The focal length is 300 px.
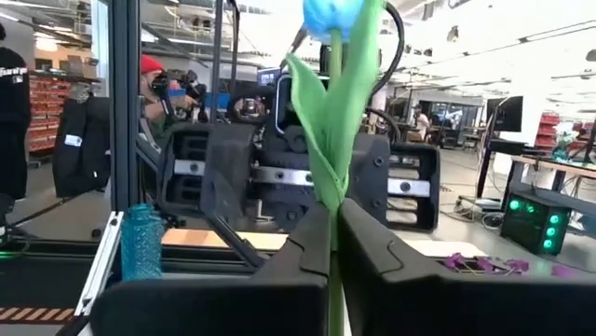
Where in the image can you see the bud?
[331, 14]

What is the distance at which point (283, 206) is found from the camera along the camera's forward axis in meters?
0.197

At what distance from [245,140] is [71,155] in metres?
2.298

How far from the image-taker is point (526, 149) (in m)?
3.261

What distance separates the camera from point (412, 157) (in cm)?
19.5

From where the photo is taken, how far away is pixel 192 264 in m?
0.535

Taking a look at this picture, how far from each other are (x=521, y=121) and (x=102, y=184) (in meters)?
4.005

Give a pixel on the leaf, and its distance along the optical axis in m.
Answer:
(320, 140), 0.107 m

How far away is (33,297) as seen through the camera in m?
0.428

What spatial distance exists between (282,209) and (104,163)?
7.364 ft

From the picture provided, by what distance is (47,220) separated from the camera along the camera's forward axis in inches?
99.41

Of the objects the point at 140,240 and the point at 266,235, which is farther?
the point at 266,235

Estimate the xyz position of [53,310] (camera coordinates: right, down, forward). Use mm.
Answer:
(-333, 198, 409)

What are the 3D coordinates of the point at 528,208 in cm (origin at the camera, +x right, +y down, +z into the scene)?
(223.8, 41.3, 287.8)

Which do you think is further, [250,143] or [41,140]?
[41,140]

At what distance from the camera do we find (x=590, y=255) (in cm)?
275.4

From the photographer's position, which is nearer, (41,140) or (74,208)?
(74,208)

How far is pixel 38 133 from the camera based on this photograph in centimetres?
362.2

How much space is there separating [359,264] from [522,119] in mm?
4099
